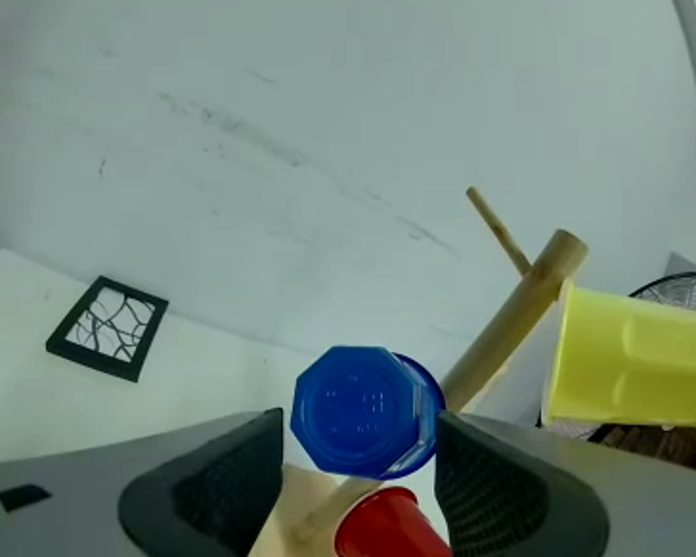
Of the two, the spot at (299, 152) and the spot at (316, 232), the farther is the spot at (316, 232).
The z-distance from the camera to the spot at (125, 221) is 337 mm.
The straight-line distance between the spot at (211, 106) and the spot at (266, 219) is 164 mm.
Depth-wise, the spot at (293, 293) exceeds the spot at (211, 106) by 149 mm.
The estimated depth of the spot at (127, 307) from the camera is 352 mm.
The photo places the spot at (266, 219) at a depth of 394 mm.
